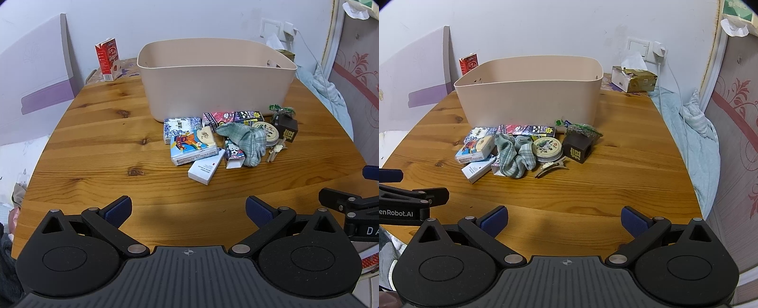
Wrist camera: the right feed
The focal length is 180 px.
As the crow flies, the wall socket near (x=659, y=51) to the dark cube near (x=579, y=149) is 0.55 metres.
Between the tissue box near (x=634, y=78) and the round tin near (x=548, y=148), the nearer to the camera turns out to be the round tin.
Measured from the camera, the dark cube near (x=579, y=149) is 0.28 metres away.
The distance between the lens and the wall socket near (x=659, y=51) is 0.49 metres.
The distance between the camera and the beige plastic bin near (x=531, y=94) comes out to 0.27 metres.
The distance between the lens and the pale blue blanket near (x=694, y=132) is 0.51 metres.
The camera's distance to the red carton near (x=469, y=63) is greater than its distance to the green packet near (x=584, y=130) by 0.17 metres.
